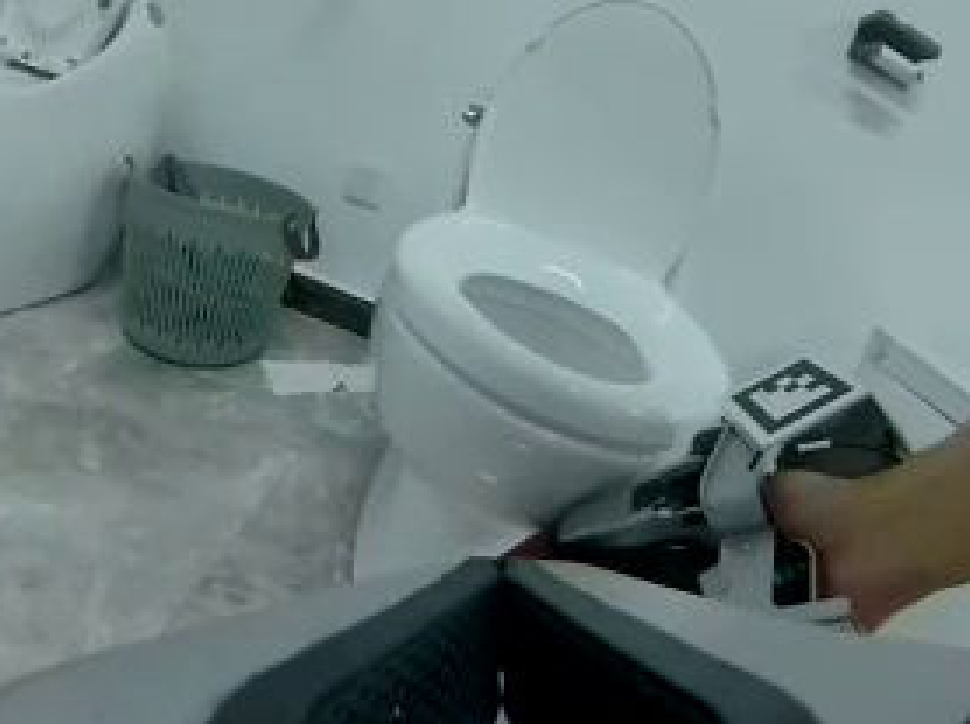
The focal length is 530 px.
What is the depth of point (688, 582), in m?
0.25
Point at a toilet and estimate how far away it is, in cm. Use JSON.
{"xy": [541, 365], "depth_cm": 32.4}
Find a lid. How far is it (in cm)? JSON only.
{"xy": [593, 148], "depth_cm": 76.7}
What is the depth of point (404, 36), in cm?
106.8
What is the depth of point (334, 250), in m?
1.22
